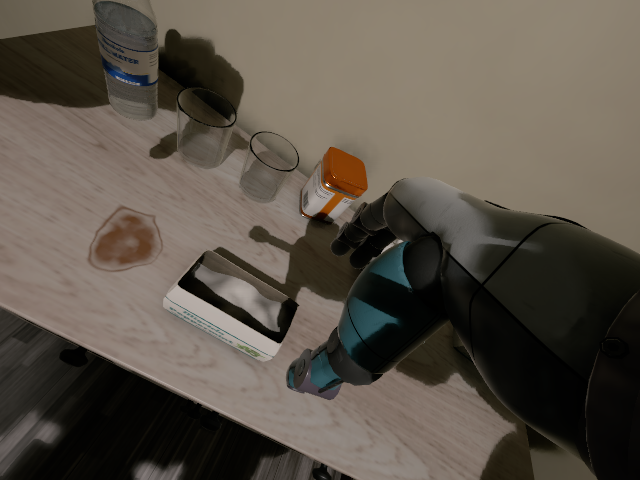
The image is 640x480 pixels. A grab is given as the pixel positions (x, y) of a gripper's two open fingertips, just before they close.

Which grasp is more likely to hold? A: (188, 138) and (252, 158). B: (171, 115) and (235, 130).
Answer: B

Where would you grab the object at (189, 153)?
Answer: [[171, 112], [235, 133]]

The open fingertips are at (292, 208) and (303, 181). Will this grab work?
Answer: No

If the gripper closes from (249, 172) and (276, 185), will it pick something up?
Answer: No

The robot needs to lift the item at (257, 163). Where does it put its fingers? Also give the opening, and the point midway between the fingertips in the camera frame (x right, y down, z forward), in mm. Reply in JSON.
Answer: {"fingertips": [[237, 162], [288, 188]], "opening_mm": 86, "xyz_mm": [-88, -101, 391]}

